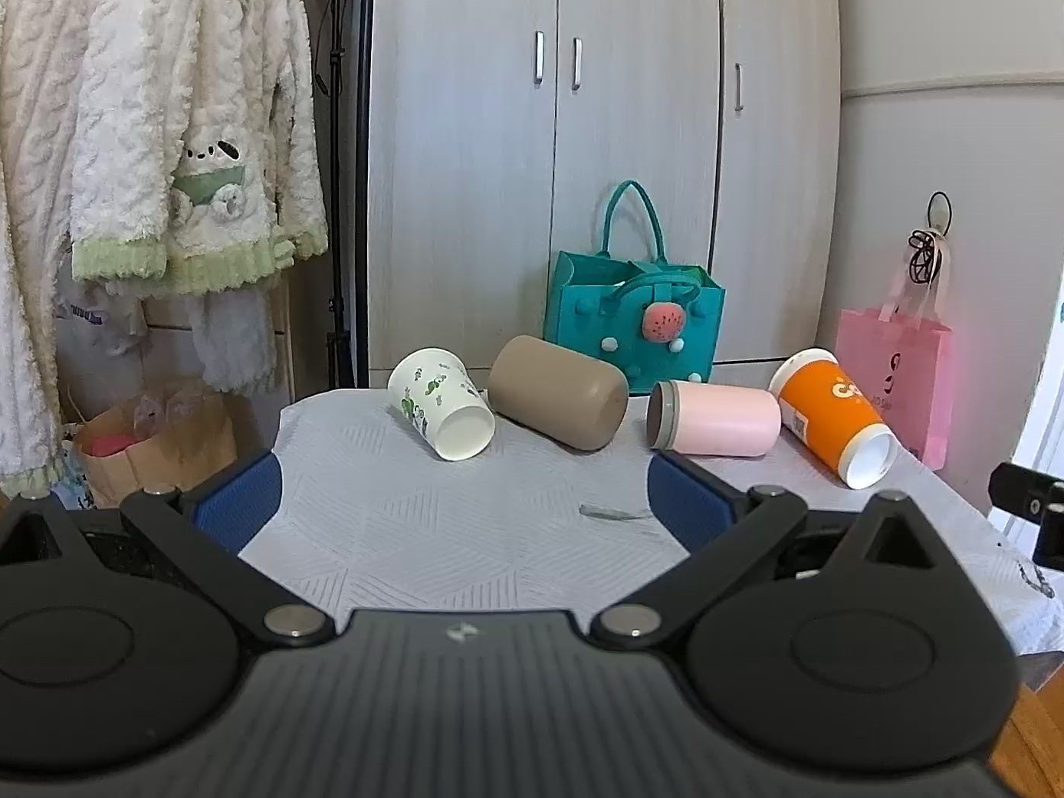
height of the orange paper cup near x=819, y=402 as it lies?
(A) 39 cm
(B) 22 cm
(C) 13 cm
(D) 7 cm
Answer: (D)
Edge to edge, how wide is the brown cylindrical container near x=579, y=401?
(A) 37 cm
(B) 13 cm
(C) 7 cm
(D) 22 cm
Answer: (C)
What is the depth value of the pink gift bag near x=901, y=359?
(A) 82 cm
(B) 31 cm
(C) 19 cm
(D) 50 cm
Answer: (A)
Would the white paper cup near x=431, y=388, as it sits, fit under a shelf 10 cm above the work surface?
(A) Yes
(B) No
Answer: (A)
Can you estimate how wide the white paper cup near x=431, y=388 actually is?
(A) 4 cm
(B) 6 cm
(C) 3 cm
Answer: (B)
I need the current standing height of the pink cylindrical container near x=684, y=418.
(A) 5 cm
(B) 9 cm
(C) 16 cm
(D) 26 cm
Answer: (A)
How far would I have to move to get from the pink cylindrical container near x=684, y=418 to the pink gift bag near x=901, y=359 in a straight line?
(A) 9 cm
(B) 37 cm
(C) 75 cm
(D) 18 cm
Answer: (C)
